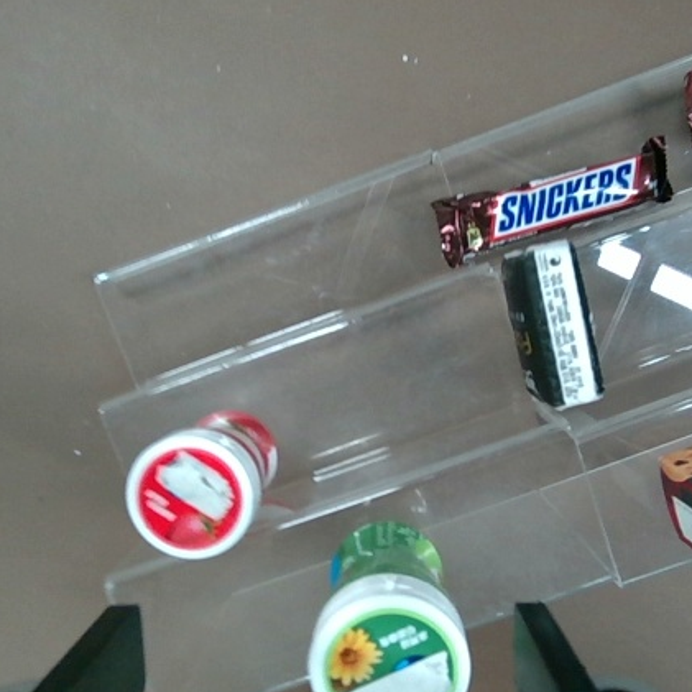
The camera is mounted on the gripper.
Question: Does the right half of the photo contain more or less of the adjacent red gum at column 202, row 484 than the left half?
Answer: Less.

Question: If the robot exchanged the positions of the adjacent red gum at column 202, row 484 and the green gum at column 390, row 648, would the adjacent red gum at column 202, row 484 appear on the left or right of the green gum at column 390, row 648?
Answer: Right.

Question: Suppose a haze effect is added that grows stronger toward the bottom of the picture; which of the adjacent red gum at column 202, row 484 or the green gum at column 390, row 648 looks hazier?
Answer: The green gum.

